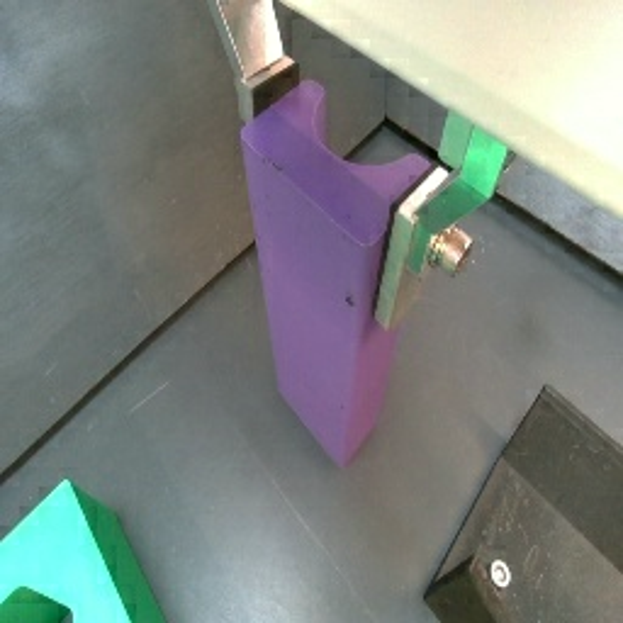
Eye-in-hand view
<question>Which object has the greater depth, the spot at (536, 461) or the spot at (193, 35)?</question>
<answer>spot at (193, 35)</answer>
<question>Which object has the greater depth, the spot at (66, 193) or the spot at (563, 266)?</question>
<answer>spot at (563, 266)</answer>
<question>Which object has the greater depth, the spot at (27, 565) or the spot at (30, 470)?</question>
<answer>spot at (30, 470)</answer>
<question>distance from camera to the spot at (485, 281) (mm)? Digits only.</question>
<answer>286</answer>
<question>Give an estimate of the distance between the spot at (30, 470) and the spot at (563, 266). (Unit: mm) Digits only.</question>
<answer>388</answer>
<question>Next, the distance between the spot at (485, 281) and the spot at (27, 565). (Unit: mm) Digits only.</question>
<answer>303</answer>
